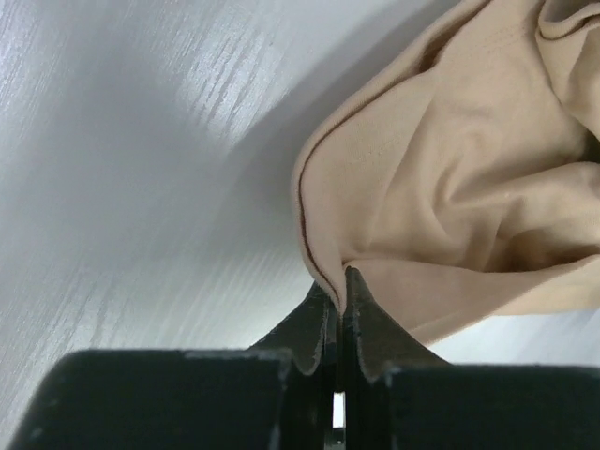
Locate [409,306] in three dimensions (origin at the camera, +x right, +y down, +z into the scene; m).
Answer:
(0.051, 0.038, 0.185)

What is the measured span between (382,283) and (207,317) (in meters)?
0.076

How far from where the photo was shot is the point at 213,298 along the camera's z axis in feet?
0.511

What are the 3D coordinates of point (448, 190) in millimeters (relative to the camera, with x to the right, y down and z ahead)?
(68, -16, 180)

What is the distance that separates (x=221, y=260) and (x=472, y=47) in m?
0.124

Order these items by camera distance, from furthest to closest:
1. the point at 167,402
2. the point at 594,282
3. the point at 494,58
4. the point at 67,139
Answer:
the point at 594,282
the point at 494,58
the point at 67,139
the point at 167,402

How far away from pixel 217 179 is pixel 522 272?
0.599ft

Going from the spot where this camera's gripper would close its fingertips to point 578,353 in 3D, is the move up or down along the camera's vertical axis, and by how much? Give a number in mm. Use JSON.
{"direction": "down", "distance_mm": 126}

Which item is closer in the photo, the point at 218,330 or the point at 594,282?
the point at 218,330

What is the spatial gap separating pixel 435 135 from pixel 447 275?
0.074 metres

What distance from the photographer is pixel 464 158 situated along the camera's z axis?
17.6 cm

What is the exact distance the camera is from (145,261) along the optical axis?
0.445ft

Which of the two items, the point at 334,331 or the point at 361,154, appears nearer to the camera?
the point at 334,331

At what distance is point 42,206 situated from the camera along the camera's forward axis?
4.51 inches

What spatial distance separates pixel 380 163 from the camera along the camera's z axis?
15.3 centimetres

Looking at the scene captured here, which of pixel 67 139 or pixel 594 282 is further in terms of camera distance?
pixel 594 282

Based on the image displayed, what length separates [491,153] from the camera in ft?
0.601

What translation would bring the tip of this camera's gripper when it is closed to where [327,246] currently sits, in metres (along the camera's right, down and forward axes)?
(-0.004, -0.011, 0.002)

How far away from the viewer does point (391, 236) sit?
178mm

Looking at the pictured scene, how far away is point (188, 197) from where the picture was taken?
0.131 metres

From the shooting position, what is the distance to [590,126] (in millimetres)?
188

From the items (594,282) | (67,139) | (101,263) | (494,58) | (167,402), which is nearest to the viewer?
(167,402)

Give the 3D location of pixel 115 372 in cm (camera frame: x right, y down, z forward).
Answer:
(-1.5, 1.2, 3.5)

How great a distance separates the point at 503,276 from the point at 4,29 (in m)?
0.219

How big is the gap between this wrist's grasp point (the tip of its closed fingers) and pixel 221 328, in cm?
5.4

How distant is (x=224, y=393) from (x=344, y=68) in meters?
0.119

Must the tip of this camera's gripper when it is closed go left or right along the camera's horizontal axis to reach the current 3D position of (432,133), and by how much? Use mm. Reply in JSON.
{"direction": "right", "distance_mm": 39}
